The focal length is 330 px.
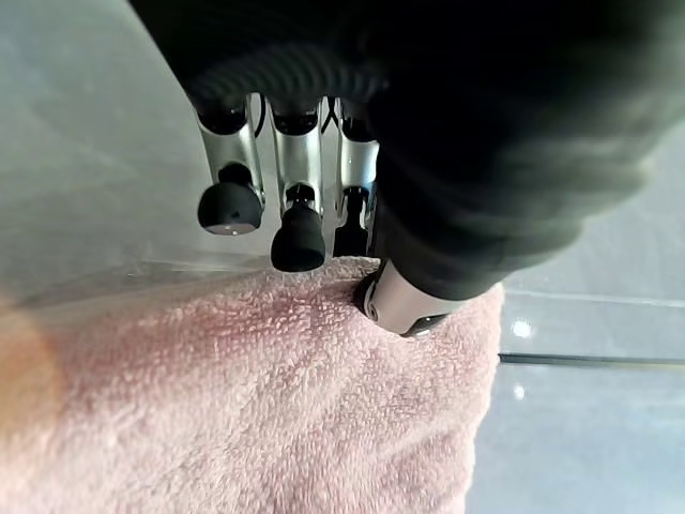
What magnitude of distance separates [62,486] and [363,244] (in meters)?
0.170

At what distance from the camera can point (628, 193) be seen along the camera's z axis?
6.1 cm

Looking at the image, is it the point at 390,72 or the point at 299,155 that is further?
the point at 299,155

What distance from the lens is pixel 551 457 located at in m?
0.251

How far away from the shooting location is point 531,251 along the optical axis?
6.8cm

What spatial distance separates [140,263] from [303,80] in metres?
0.151

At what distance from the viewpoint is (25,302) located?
0.173 m

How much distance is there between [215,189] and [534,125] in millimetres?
105

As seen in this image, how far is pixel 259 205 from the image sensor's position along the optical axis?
0.128 metres

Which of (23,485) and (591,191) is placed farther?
(23,485)

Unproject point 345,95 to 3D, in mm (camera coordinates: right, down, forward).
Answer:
(-1, -35, 65)

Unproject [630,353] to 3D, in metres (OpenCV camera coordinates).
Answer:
(0.203, 0.056, 0.241)

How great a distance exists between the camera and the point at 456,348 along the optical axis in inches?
4.96

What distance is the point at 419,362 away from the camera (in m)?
0.123

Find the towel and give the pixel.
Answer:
(246, 406)

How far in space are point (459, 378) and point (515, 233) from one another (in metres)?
0.082

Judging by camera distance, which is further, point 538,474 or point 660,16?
point 538,474

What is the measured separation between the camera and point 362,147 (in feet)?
0.423
